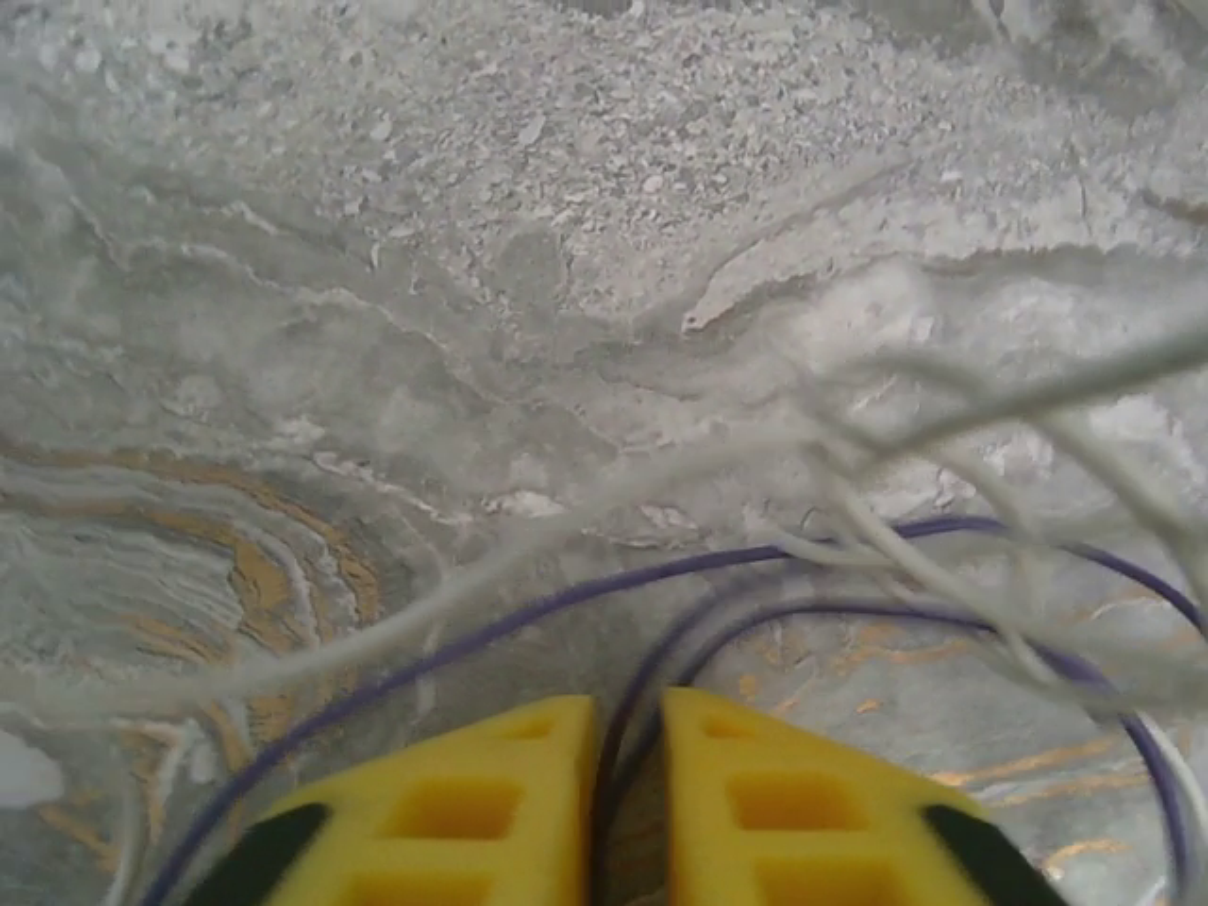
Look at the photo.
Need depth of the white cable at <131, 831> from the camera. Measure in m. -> 0.088
